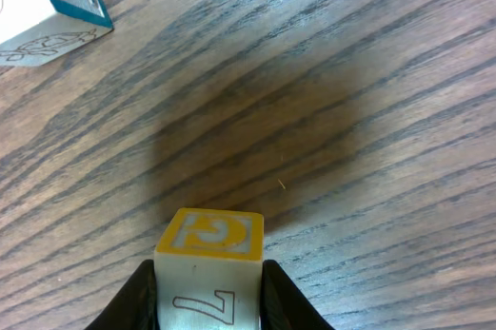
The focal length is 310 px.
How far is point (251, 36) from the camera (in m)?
0.092
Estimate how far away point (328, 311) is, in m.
0.114
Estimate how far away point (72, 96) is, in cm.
10.6
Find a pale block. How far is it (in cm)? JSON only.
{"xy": [208, 254], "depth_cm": 8.3}
